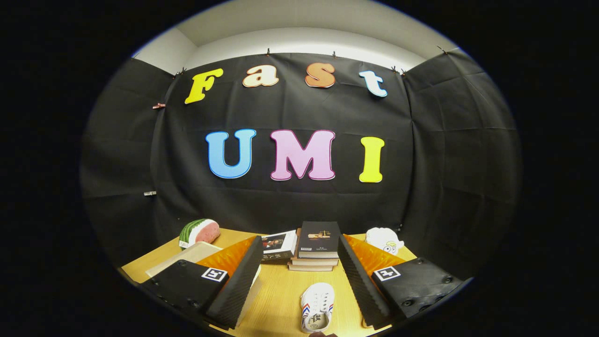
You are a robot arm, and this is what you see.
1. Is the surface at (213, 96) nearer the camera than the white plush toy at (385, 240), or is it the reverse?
The white plush toy at (385, 240) is nearer.
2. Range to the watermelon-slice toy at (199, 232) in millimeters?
It's 536 mm away.
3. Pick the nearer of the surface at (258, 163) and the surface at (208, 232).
The surface at (208, 232) is nearer.
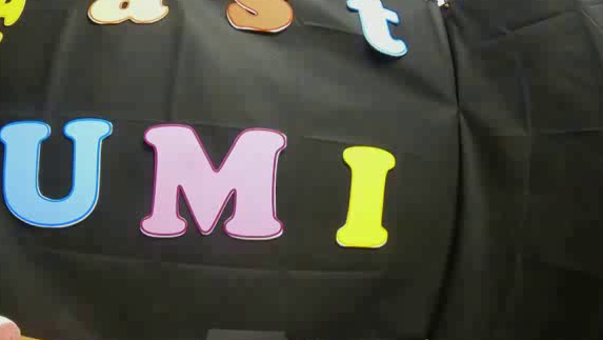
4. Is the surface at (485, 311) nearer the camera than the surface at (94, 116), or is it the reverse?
The surface at (94, 116) is nearer.
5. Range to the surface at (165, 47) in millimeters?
It's 888 mm away.
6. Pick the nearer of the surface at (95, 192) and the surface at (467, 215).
The surface at (95, 192) is nearer.
